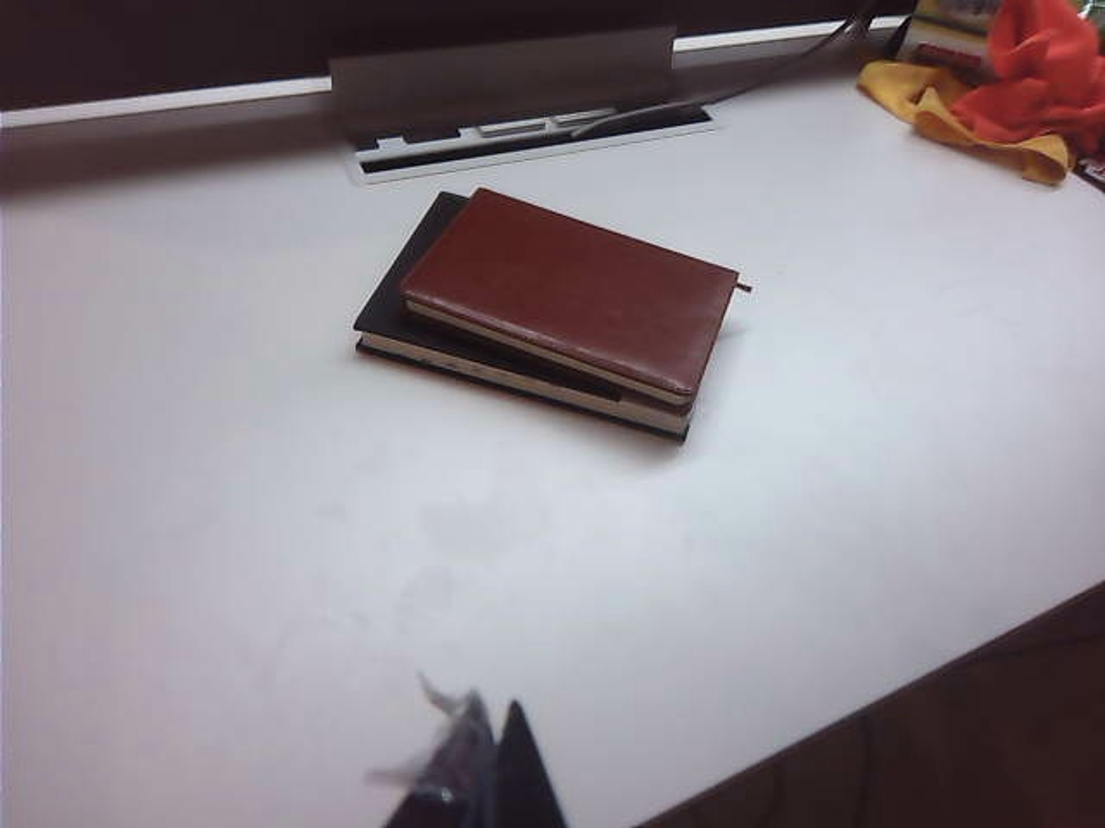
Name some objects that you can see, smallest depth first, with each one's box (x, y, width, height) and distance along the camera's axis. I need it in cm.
1. black notebook: [354, 193, 337, 245], 55.3 cm
2. brown leather notebook: [402, 190, 335, 215], 55.8 cm
3. red cloth: [951, 0, 154, 154], 84.4 cm
4. yellow cloth: [858, 60, 218, 125], 88.8 cm

